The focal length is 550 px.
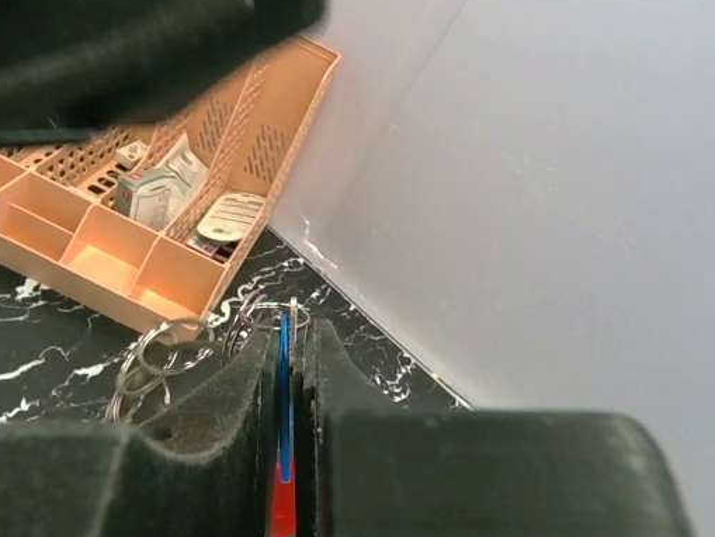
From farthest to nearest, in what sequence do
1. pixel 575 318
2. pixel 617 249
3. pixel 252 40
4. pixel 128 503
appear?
pixel 575 318 → pixel 617 249 → pixel 252 40 → pixel 128 503

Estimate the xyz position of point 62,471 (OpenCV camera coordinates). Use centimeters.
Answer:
(-1.8, 1.2, 3.3)

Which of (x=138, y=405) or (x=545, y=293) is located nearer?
(x=138, y=405)

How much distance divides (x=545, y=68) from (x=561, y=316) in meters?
0.287

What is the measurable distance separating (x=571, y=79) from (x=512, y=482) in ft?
2.101

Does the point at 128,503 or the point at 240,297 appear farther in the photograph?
the point at 240,297

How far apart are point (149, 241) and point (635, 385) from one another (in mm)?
580

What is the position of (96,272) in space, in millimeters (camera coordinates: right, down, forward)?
(-295, 4, 604)

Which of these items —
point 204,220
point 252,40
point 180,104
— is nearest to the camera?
point 252,40

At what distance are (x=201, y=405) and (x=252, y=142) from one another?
748 millimetres

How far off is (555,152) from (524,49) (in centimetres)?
11.7

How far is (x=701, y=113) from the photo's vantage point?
1.804 feet

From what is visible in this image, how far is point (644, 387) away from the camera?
2.141 ft

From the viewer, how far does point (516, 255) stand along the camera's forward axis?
2.247ft

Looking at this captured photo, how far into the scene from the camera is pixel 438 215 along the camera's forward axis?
2.371ft

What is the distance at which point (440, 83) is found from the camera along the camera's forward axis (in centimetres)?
67.2

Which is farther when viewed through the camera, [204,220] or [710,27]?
[204,220]

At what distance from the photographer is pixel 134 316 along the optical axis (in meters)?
0.589

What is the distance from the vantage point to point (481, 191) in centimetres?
68.5

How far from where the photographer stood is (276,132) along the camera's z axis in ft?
2.545

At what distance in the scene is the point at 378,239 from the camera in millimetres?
780

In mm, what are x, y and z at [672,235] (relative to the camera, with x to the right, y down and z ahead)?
(328, -35, 594)

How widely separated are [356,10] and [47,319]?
1.706ft
